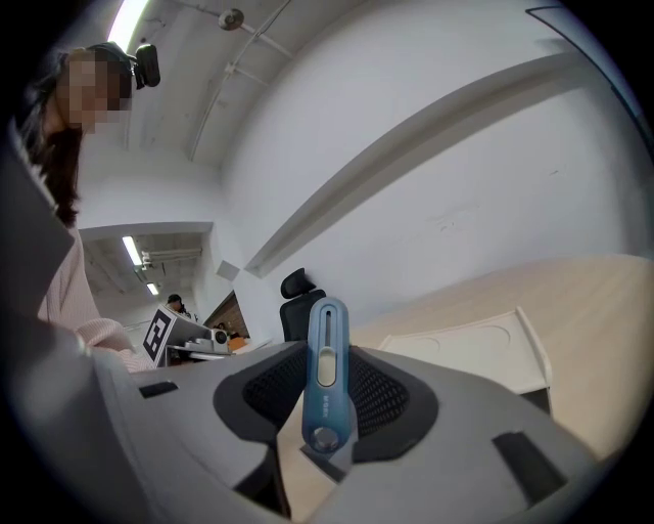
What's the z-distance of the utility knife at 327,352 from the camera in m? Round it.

About 0.10 m from the camera.

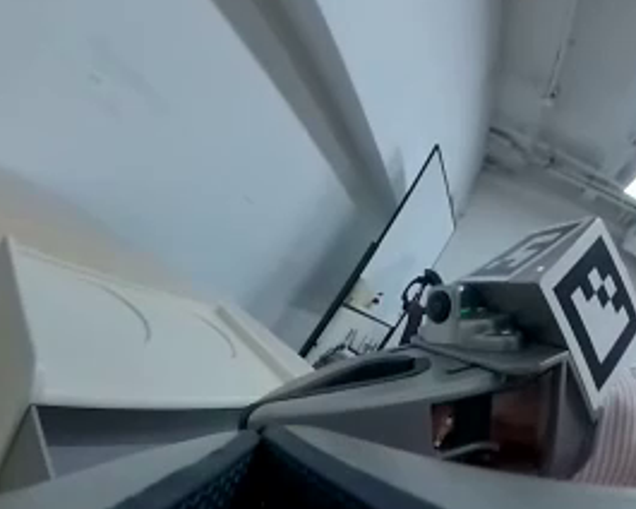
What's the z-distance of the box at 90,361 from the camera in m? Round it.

About 0.17 m from the camera.

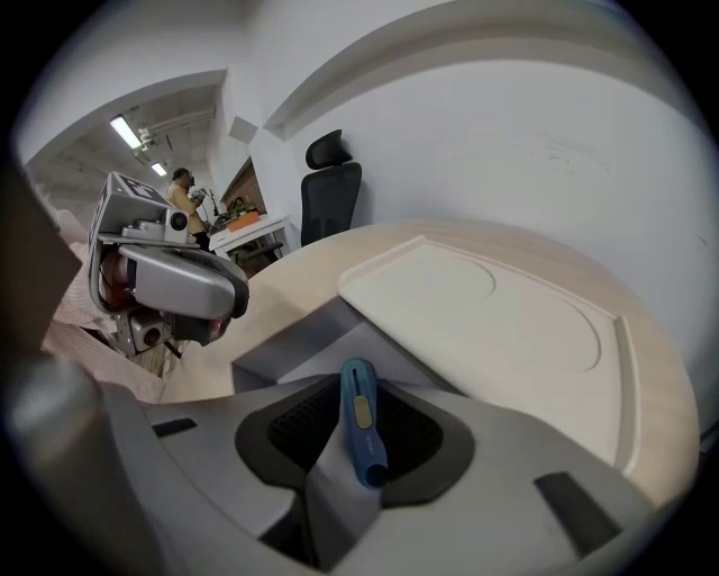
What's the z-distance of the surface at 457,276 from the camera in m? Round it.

About 0.16 m from the camera.

